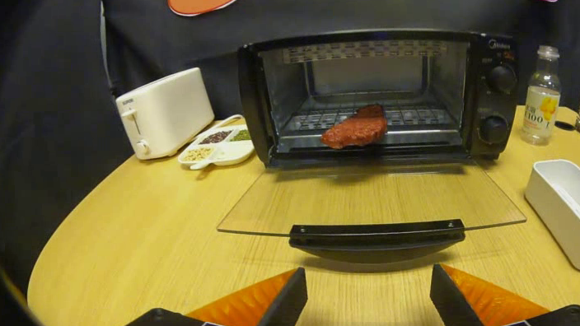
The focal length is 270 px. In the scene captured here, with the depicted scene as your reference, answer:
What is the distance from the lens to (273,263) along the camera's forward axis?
0.728 ft

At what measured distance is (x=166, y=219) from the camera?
1.042ft

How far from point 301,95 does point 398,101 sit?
0.169 meters

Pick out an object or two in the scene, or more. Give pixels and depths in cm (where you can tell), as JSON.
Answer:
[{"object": "handle", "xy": [376, 237], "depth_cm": 17.2}, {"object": "worktop", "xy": [119, 255]}, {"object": "white tray", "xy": [579, 212]}, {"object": "food", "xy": [355, 129], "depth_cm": 28.0}, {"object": "bottle", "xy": [542, 95], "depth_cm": 23.2}, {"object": "oven", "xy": [374, 95], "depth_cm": 44.4}]

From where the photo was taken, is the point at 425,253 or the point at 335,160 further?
the point at 335,160

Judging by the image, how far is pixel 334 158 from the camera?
319mm

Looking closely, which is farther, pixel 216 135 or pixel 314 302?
pixel 216 135

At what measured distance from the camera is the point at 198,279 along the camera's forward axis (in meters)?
0.220

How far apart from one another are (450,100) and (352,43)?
15.8 centimetres

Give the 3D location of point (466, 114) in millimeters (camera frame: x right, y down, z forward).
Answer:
(195, -65, 243)

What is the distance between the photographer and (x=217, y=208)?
316 mm

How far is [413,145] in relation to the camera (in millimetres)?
287

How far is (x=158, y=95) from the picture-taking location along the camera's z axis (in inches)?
17.25

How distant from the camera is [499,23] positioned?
40.4 cm

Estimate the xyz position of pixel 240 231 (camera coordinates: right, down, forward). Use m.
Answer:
(-0.056, 0.081, 0.270)

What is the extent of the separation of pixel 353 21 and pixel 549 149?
0.507 m

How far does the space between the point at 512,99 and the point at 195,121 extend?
1.884 feet

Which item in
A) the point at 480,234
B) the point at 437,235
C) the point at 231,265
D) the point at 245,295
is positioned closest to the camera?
the point at 245,295
